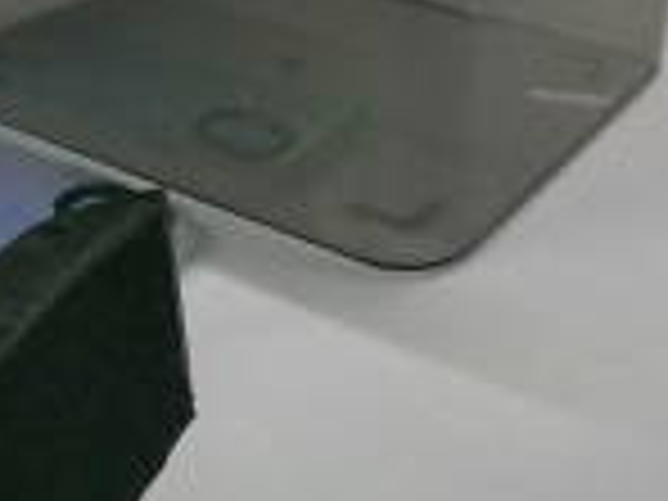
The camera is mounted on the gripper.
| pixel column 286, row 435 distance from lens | 8.3 inches. |
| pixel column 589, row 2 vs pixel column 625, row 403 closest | Pixel column 625, row 403. |
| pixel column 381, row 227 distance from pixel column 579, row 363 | 2.3 inches. |
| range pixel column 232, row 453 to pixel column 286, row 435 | 0.4 inches. |
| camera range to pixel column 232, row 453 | 8.2 inches. |
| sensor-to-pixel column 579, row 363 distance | 8.6 inches. |
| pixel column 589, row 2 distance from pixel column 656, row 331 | 3.8 inches. |
